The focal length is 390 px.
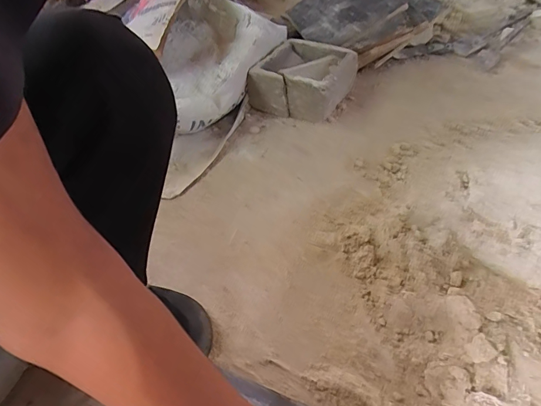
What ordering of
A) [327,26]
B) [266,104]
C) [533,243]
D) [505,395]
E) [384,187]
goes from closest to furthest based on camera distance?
[505,395] → [533,243] → [384,187] → [266,104] → [327,26]

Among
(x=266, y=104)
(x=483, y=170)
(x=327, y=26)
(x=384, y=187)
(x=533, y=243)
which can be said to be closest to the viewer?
(x=533, y=243)

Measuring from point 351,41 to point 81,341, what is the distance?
36.05 inches

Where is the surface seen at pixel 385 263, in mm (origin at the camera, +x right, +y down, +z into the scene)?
(192, 101, 660)

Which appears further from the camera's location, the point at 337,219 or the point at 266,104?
the point at 266,104

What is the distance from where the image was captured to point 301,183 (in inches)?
31.03

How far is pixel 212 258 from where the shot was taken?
2.240 feet

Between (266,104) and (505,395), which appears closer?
(505,395)

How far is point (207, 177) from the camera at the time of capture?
2.644 feet

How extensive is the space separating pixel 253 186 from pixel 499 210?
43.2cm

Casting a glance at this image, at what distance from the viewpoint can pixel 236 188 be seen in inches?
30.93

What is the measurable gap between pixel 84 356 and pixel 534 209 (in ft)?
2.052

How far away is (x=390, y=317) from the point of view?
0.590 meters

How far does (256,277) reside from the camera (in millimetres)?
654

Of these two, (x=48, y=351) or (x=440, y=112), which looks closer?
(x=48, y=351)

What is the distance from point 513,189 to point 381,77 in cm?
49.1

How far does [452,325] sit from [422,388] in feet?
0.324

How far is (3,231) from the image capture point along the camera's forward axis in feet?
0.586

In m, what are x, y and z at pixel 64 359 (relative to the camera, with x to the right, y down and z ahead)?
(-0.120, 0.091, 0.229)

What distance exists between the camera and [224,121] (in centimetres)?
89.1

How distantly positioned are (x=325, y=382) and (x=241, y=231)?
0.291 meters

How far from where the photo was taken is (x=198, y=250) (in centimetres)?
69.7

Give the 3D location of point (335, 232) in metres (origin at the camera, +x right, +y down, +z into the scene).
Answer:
(0.115, 0.052, 0.698)
